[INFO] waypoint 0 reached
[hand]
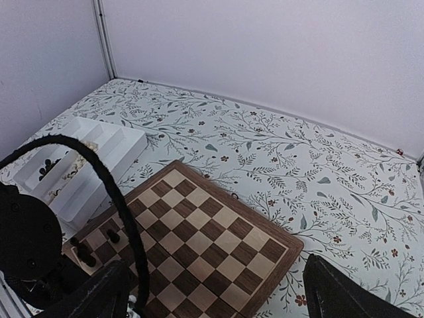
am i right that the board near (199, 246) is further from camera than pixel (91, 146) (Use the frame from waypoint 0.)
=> no
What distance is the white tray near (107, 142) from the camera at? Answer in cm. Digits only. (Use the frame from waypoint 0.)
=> 48.5
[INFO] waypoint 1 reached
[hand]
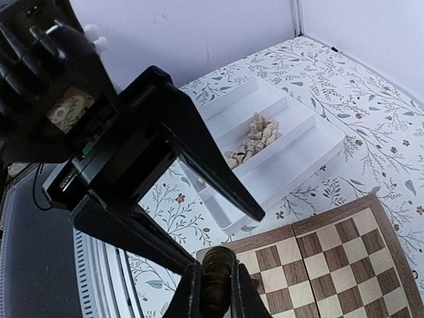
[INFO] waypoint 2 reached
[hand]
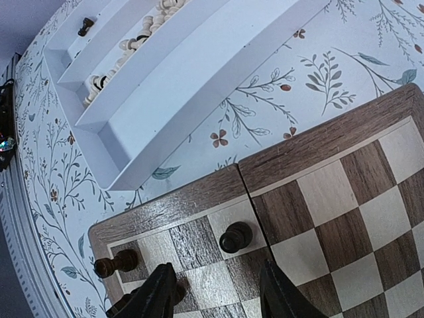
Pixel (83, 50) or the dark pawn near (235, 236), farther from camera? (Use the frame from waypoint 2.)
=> pixel (83, 50)
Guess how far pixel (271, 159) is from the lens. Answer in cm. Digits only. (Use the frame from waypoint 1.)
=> 39.8
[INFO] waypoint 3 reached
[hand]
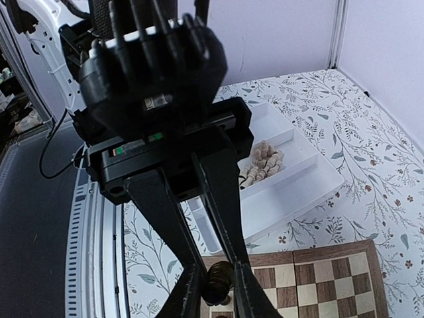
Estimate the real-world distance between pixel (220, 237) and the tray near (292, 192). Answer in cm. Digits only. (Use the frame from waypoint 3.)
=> 31.5
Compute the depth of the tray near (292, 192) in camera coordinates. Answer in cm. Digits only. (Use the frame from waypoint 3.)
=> 39.1
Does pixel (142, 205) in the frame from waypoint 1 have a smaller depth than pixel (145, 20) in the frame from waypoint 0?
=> yes
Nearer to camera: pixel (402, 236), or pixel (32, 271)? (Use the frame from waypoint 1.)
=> pixel (402, 236)
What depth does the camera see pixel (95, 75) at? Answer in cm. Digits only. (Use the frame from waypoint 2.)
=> 21.3
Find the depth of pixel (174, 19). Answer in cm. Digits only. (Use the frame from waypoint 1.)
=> 55.1
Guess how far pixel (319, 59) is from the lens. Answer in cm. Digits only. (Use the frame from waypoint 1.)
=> 55.3
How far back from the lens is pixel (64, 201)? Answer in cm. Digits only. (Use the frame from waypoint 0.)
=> 38.8
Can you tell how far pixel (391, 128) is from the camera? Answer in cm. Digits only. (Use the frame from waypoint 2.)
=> 11.0
